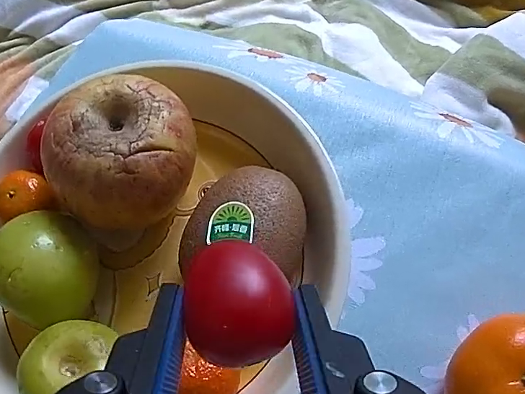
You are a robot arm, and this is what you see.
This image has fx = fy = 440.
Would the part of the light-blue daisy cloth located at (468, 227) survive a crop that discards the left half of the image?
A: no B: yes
B: yes

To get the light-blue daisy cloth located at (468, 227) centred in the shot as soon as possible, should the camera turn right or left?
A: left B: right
B: right

